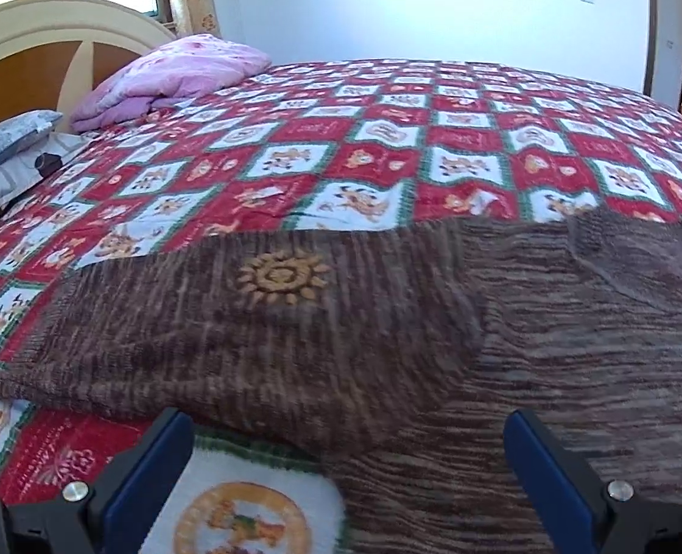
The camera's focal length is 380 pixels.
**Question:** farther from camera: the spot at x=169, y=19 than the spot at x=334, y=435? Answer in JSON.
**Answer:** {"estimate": true}

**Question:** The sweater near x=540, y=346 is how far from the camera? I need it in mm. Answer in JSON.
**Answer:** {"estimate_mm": 161}

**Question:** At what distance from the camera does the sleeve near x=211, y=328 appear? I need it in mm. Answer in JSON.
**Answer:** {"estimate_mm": 187}

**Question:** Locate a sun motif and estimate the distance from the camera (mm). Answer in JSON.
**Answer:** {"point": [284, 276], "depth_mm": 221}

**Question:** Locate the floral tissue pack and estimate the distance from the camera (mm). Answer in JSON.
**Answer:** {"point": null, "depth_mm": null}

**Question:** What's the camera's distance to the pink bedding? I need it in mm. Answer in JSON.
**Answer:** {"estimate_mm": 840}

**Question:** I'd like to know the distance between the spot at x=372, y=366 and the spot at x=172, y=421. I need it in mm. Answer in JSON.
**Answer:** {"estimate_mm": 96}

